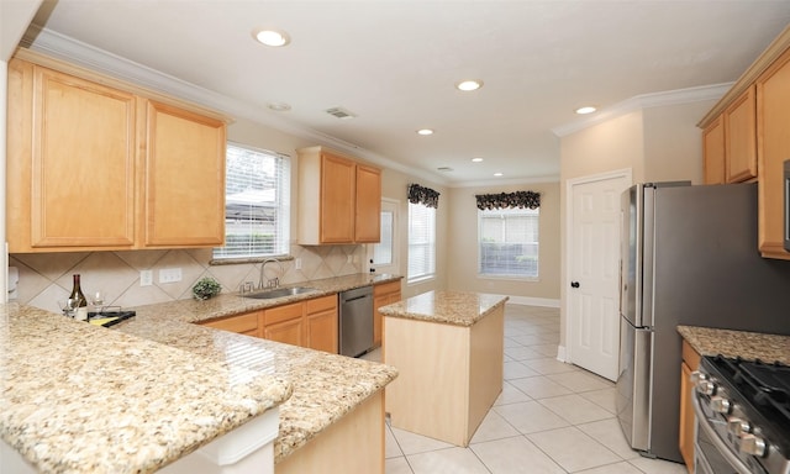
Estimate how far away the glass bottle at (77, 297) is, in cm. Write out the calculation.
Endpoints: (73, 274), (84, 321)
Physical span ≈ 27.6 cm
Span in the image = √((84 - 73)² + (321 - 274)²) = 48 px
Focal length ≈ 360 px
Distance from the camera = focal length × physical span / span in the image = 360 × 27.6 / 48 = 207.0 cm
